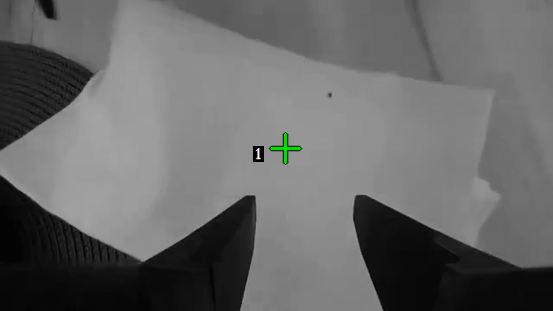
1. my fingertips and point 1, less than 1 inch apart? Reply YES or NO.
NO
